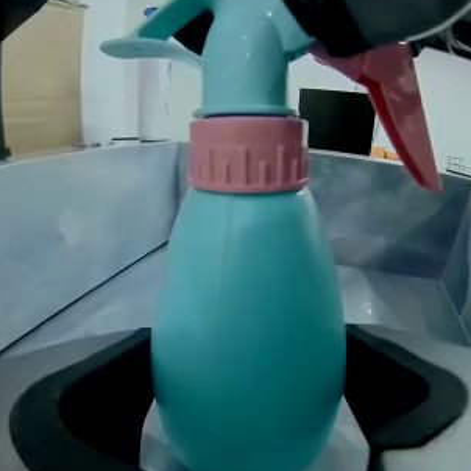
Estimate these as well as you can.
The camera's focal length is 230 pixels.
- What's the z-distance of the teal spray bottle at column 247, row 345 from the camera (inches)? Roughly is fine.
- About 3 in
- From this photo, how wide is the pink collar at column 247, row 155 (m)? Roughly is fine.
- About 0.02 m
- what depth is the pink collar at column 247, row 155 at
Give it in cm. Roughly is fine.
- About 7 cm
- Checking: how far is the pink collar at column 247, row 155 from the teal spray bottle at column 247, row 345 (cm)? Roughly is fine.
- About 6 cm
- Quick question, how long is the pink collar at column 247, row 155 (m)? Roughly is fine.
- About 0.04 m
